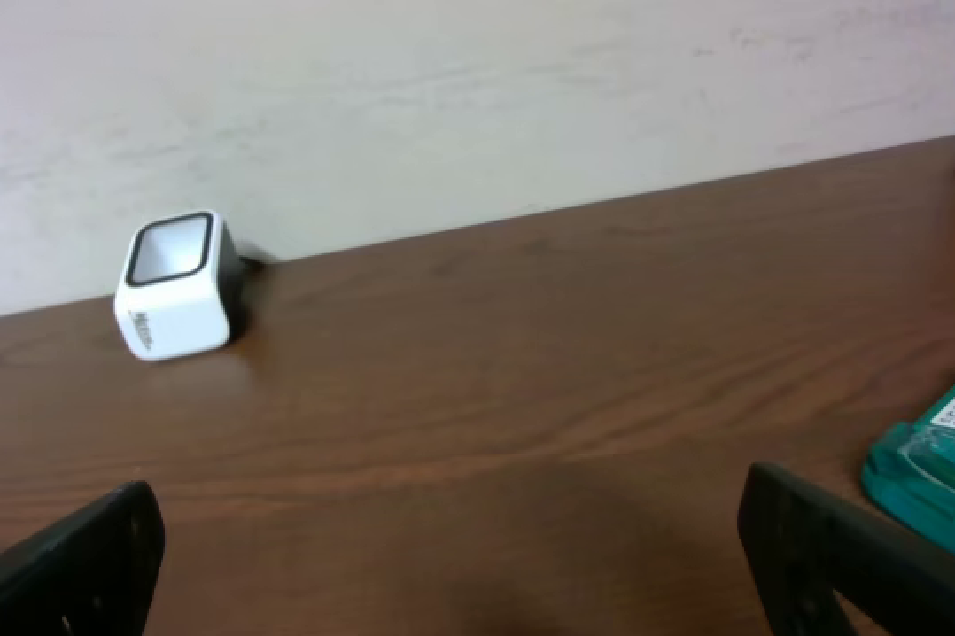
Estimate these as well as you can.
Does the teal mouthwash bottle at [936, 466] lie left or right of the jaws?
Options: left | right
right
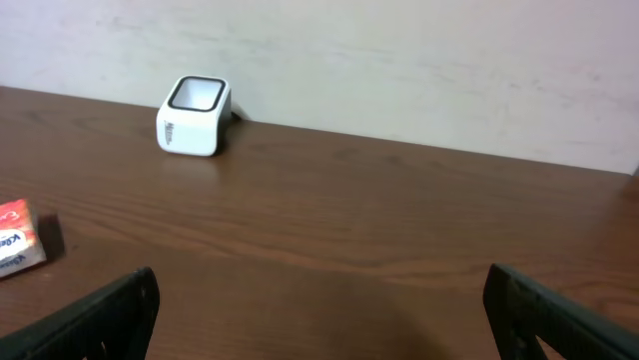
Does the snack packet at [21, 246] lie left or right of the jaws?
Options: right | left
left
